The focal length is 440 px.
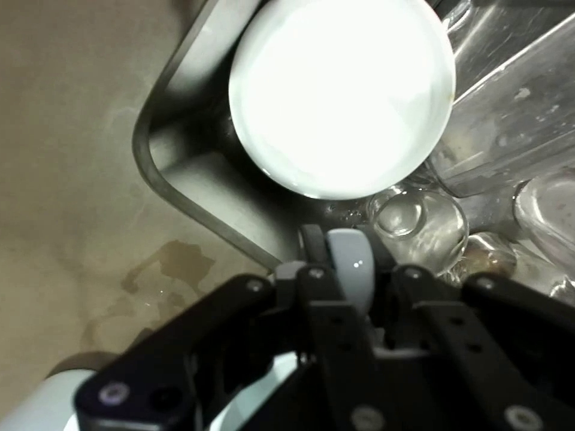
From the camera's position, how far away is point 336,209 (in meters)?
0.411

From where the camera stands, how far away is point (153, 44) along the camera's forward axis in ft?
0.703

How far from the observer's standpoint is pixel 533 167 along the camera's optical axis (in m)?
0.316

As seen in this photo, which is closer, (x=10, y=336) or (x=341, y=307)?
(x=341, y=307)

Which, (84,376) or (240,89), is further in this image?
(240,89)

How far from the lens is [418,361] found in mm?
96

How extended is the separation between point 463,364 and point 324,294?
0.042 meters

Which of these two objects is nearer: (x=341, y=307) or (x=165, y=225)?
(x=341, y=307)

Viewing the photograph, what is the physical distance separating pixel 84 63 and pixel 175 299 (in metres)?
0.139

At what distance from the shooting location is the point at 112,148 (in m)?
0.232

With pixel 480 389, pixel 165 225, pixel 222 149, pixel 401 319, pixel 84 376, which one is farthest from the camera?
pixel 222 149

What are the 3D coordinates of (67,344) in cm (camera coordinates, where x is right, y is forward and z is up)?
(-14.0, 27.2, -8.2)

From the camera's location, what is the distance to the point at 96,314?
10.41 inches

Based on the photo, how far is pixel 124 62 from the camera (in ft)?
0.715

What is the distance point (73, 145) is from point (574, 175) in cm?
36.8

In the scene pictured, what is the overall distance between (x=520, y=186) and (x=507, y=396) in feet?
1.254

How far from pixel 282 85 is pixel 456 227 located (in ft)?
0.611

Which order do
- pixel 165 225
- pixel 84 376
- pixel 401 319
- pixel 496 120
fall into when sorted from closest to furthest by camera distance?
pixel 401 319 → pixel 165 225 → pixel 84 376 → pixel 496 120

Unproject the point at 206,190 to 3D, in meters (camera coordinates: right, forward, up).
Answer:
(-0.054, 0.289, 0.017)

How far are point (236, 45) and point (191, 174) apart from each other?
0.108 meters

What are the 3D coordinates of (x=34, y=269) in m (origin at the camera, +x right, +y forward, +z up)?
(-0.153, 0.257, -0.032)

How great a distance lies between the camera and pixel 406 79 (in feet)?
1.052

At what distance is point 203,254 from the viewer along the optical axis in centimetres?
24.8
